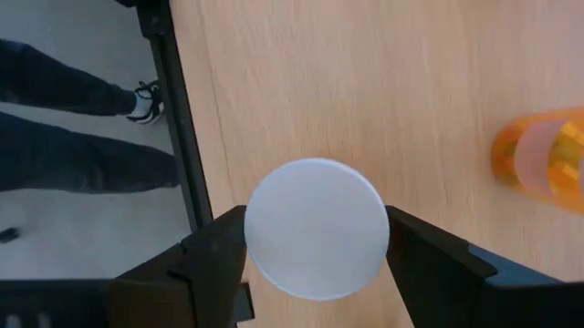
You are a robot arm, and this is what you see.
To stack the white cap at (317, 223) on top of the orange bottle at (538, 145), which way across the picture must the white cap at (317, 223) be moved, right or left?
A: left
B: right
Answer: B: right
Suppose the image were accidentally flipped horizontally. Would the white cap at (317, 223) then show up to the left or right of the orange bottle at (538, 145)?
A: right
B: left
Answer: A: right
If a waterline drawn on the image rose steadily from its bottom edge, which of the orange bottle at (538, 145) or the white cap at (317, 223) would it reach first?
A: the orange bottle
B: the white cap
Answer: B: the white cap
